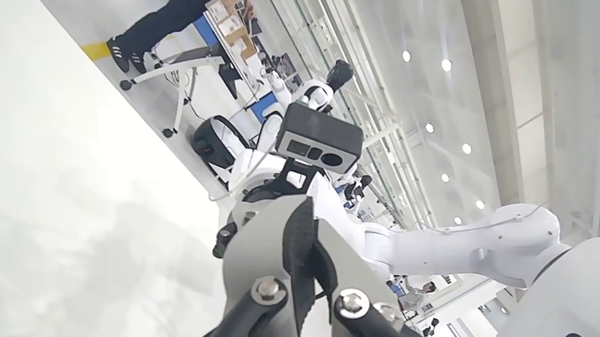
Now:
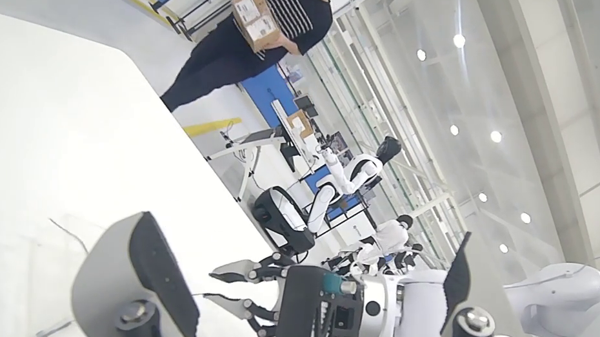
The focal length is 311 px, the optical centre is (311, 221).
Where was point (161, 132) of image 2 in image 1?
[41, 45]
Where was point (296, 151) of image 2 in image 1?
[237, 75]
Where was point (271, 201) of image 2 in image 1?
[212, 132]
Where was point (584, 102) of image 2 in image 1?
[534, 32]
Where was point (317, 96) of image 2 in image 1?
[261, 9]
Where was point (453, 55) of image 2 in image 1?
out of view
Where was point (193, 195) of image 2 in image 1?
[96, 133]
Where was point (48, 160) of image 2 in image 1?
out of view
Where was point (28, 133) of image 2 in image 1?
out of view
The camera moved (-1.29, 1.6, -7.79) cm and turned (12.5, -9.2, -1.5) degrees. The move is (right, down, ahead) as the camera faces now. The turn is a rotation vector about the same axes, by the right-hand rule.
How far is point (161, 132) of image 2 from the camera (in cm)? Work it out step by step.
Same point in image 1: (41, 45)
Lens distortion: too large to triangulate
Depth ≈ 59.5 cm
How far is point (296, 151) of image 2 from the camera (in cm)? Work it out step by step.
Same point in image 1: (237, 75)
Lens distortion: small
With the camera's turn undone = (237, 75) rotated by (-12.5, 9.2, 1.5) degrees = (294, 153)
Shift in x = 294 - 296 = -2 px, too small to triangulate
Depth ≈ 247.1 cm
